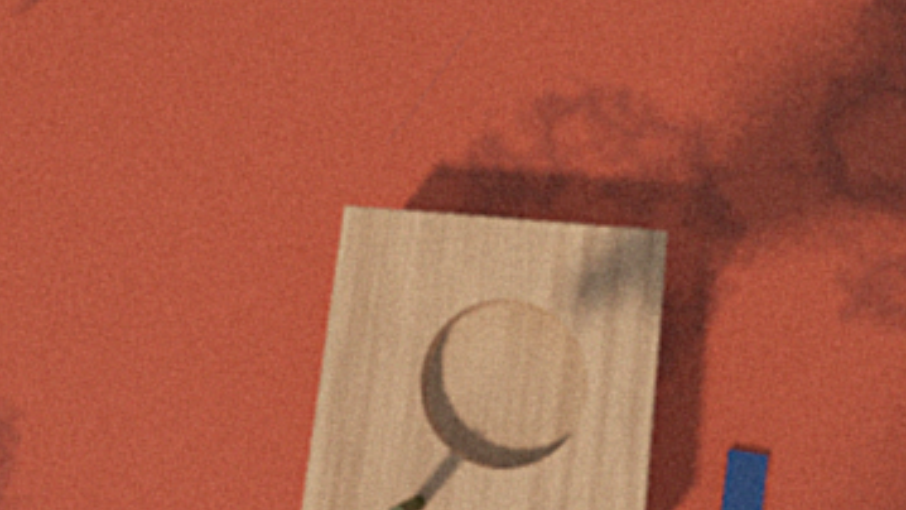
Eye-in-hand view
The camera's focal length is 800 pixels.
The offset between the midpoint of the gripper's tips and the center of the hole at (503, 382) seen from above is 3.3 cm.
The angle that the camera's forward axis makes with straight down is 15°.
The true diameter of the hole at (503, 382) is 4.3 cm.
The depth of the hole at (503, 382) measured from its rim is 0.9 cm.
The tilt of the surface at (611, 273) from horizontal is 0°.
